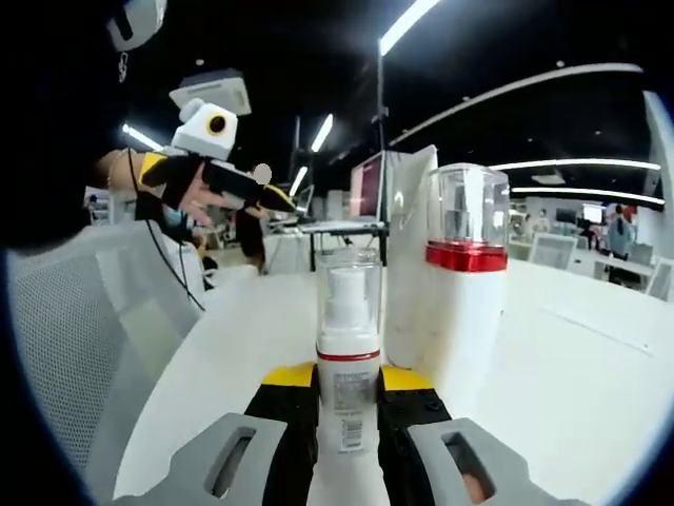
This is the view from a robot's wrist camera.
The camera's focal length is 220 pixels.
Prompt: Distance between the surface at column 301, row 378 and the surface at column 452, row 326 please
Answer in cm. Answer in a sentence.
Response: Going straight from the surface at column 301, row 378 to the surface at column 452, row 326 covers 7.2 cm.

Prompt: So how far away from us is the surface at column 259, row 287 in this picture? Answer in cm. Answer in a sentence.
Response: From the viewpoint of this photo, the surface at column 259, row 287 is 46.1 cm away.

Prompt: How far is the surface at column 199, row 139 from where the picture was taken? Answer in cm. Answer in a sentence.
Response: In camera coordinates, the surface at column 199, row 139 has a depth of 18.4 cm.

